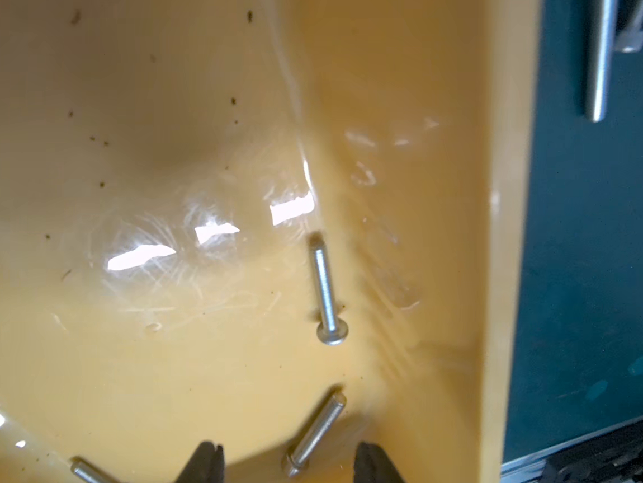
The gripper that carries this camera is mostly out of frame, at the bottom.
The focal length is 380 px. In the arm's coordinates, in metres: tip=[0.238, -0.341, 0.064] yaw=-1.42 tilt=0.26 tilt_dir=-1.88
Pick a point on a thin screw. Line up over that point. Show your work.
Thin screw: at (298, 454)
Going straight down, the gripper lands at: (259, 321)
Error right in the image ≈ 0.014 m
Error up in the image ≈ -0.079 m
Image right, in the arm's axes = (cos(yaw), sin(yaw)) = (cos(-1.42), sin(-1.42)) = (0.150, -0.989)
Image up, in the arm's axes = (-sin(yaw), cos(yaw)) = (0.989, 0.150)
Move = error right × image right + error up × image up = 0.014 × (0.150, -0.989) + (-0.079) × (0.989, 0.150) = (-0.076, -0.026) m
Goal = tip + move = (0.238, -0.341) + (-0.076, -0.026) = (0.162, -0.367) m
Distance to move = √((-0.076)² + (-0.026)²) = 0.080 m
Lined up before moving (within 0.02 m)? 0.080 ≥ 0.02, so no
